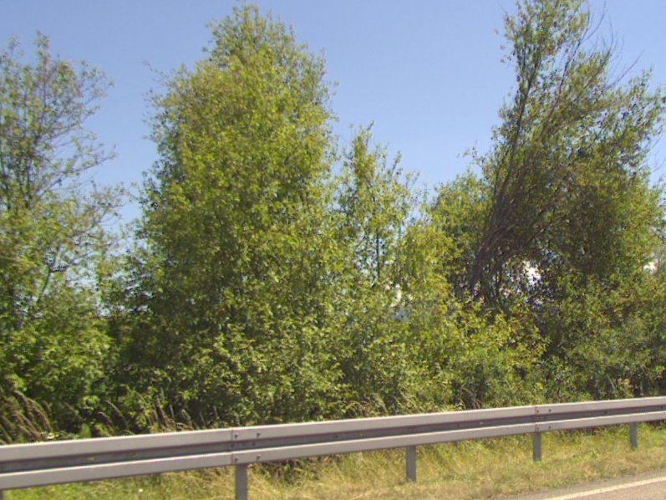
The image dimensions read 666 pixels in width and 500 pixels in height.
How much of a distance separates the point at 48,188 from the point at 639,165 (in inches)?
550

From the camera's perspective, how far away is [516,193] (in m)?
18.7

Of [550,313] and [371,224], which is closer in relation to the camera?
[371,224]

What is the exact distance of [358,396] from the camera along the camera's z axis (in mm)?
12064

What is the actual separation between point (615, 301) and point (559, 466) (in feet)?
31.3

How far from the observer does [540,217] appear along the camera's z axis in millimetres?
21661

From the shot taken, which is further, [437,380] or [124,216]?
[437,380]

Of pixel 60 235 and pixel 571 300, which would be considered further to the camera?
pixel 571 300

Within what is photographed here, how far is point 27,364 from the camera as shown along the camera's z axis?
9.99 meters

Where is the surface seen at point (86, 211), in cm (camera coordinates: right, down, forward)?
(-306, -44, 1069)

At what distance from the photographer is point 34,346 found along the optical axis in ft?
32.5

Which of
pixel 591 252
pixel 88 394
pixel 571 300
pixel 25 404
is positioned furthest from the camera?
pixel 591 252

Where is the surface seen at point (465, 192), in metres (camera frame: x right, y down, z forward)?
(4.02, -1.63, 24.98)

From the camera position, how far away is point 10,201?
11.1 m

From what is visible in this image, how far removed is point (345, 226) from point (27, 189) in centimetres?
501

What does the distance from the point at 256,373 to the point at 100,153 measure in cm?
365

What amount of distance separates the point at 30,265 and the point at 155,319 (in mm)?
1803

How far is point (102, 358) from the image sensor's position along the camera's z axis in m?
10.4

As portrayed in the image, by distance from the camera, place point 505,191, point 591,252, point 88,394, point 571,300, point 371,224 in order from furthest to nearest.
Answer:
point 591,252 > point 505,191 > point 571,300 > point 371,224 > point 88,394

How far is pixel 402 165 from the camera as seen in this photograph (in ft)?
50.5

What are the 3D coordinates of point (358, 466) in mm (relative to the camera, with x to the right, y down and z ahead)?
(314, 2581, 10083)

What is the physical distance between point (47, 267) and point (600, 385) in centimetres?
1007

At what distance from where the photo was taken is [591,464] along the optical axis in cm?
916
